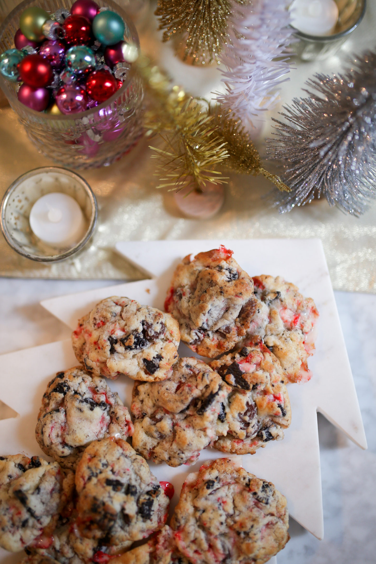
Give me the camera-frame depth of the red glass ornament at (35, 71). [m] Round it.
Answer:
0.33
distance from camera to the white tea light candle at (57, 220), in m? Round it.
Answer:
0.38
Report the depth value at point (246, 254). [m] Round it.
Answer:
0.38
